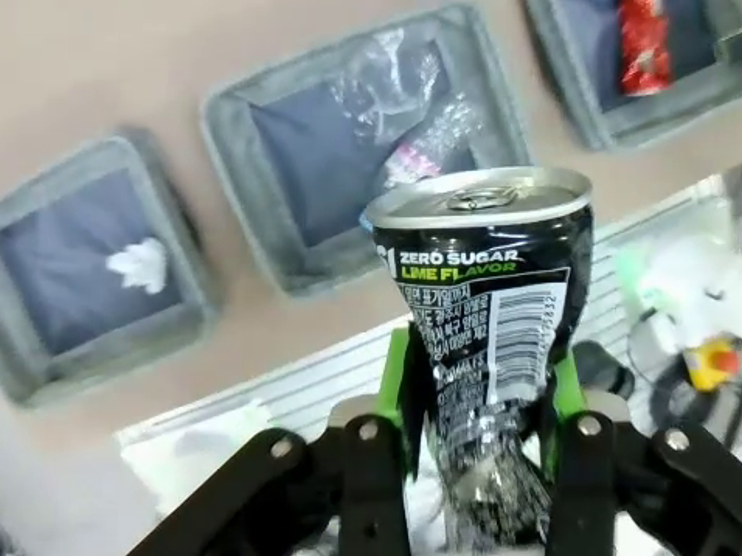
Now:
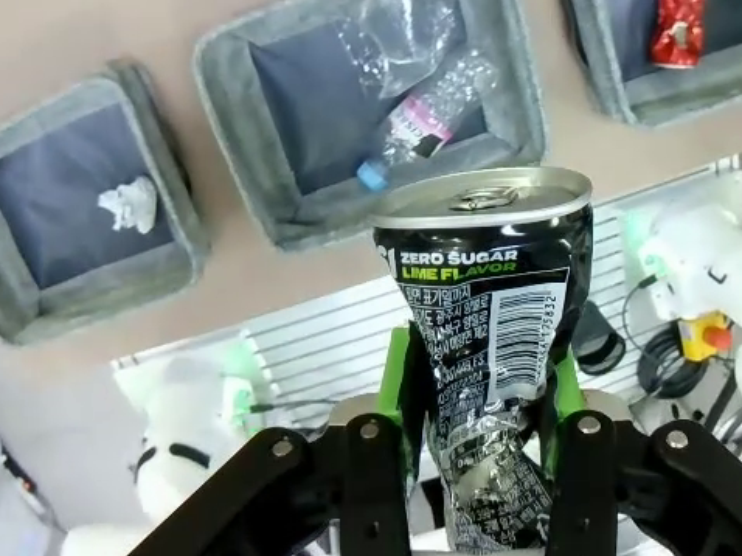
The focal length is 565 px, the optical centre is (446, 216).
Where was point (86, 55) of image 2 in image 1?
[93, 122]
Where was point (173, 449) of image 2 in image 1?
hidden
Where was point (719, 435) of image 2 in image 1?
[741, 461]
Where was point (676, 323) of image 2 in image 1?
[681, 355]
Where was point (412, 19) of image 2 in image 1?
[399, 72]
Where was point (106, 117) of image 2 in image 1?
[113, 182]
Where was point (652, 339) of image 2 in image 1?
[660, 375]
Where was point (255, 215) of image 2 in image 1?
[264, 262]
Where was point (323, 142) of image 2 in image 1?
[324, 194]
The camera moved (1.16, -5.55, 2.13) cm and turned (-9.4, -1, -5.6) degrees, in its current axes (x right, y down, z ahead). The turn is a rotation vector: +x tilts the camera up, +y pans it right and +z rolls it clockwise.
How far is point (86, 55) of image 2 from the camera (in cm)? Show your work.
In image 1: (93, 122)
Lens distortion: too large to triangulate
Estimated depth ~ 47.0 cm
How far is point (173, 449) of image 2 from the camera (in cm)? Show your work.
In image 1: hidden, so can't triangulate
Estimated depth ~ 61.5 cm
